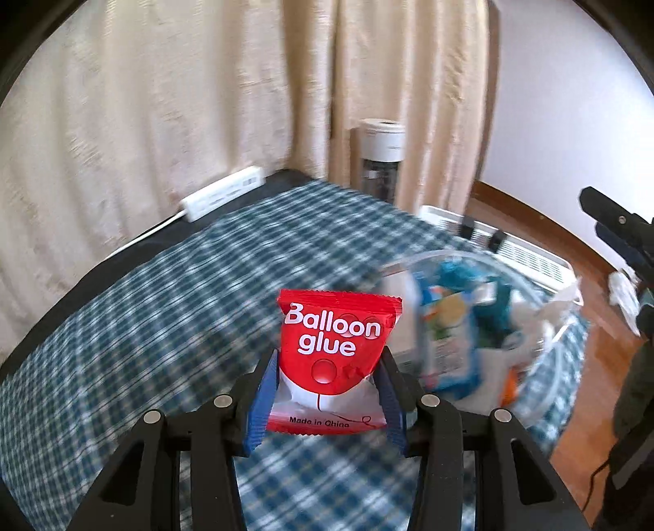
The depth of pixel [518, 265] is 516 millimetres.
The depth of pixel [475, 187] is 2161 millimetres.
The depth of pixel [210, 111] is 349 millimetres.
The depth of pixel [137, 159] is 305 millimetres.
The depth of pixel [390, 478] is 154 millimetres.
